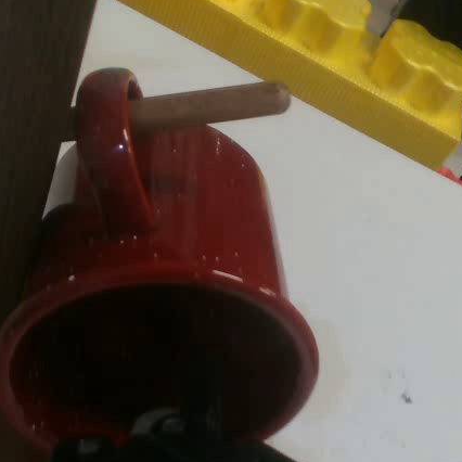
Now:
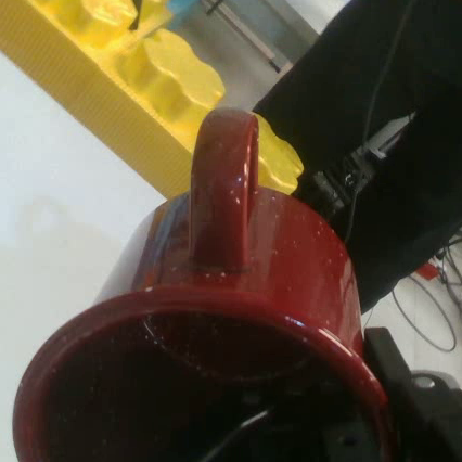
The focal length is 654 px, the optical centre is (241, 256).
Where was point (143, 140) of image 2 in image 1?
[300, 82]
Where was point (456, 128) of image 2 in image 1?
out of view
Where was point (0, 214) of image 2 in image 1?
hidden
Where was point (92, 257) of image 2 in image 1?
[320, 213]
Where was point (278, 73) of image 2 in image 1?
out of view
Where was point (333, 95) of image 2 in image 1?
out of view
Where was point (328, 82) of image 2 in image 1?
out of view
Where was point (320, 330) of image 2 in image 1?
moved
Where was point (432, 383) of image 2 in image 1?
on the gripper
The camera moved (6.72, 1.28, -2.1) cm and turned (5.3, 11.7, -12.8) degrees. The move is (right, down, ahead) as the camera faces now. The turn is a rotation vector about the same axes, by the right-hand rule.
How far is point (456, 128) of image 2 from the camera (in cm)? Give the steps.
Same point in image 1: out of view, so can't triangulate
Estimated depth ≈ 87.0 cm
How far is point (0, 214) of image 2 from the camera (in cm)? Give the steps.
Same point in image 1: hidden, so can't triangulate
Estimated depth ≈ 41.9 cm
